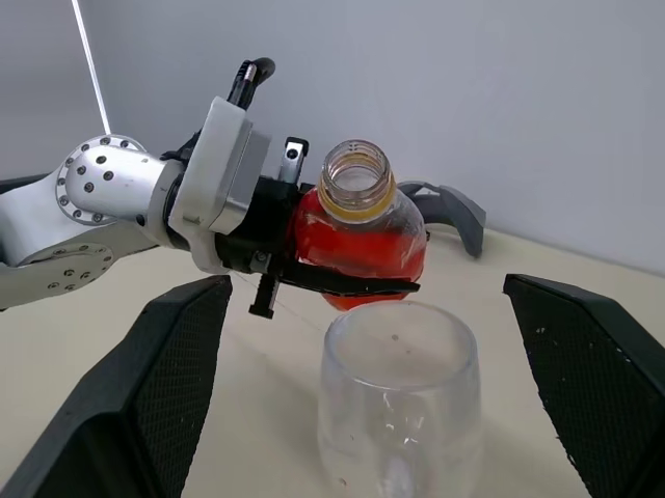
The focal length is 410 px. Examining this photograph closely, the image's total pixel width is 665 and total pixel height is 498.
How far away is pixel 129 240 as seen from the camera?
0.787ft

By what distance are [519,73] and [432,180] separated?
0.209m

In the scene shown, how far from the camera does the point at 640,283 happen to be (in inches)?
19.50

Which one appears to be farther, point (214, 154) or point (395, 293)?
point (395, 293)

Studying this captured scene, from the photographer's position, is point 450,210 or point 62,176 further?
point 450,210

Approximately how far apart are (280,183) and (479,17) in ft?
1.666

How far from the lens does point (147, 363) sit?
6.2cm

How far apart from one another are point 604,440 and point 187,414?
0.071m

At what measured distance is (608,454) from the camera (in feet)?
0.219

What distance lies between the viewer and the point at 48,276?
0.237 metres

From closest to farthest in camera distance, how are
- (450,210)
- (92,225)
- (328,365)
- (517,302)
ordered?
(517,302)
(328,365)
(92,225)
(450,210)

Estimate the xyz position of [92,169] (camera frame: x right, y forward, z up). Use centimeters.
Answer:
(-12.8, 21.7, 4.3)

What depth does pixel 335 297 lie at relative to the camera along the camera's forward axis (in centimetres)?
23.1

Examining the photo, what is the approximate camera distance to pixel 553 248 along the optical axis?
0.585 metres

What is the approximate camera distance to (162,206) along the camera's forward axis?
21.6cm

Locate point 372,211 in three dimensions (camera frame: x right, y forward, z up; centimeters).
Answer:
(1.8, 18.2, 1.7)

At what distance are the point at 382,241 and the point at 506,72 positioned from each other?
48.2 centimetres
